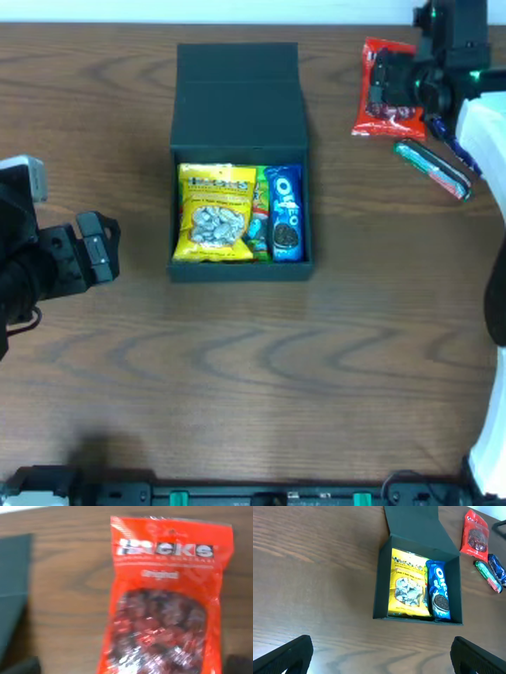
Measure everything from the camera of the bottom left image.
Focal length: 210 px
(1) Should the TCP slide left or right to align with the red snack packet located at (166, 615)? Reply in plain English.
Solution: For the red snack packet located at (166, 615), it's right.
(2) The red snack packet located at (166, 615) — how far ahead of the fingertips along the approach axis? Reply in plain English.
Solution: Approx. 3.1 inches.
